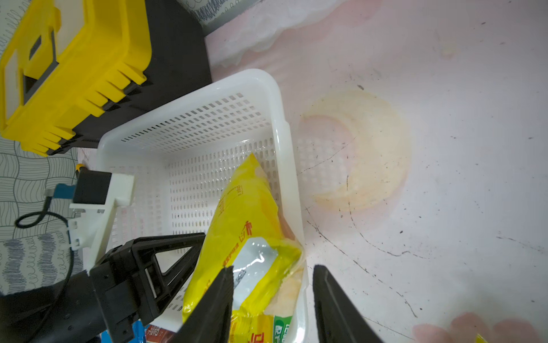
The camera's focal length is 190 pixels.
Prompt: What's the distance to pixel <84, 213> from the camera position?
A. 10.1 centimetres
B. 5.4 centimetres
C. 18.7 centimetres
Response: C

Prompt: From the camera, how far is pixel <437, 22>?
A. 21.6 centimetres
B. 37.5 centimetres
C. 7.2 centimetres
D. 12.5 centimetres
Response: A

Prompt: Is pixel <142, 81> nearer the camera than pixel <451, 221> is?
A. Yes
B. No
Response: B

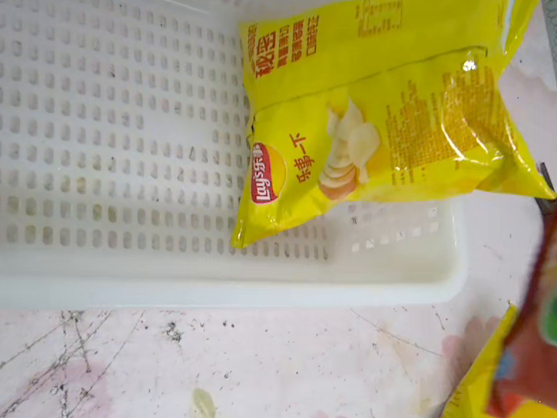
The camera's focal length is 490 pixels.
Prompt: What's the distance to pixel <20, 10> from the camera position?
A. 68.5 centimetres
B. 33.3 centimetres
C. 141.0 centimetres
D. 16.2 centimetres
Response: B

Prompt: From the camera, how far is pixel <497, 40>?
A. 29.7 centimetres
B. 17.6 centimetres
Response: A

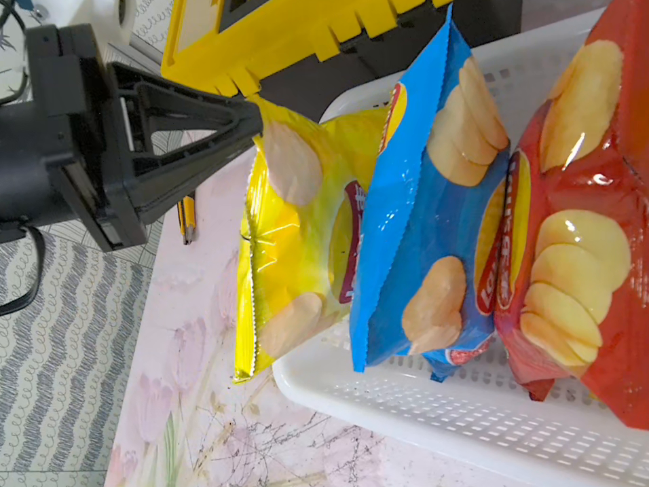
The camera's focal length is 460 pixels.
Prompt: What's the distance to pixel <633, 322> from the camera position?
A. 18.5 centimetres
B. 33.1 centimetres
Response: A

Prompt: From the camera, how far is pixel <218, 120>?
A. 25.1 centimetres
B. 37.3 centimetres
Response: A

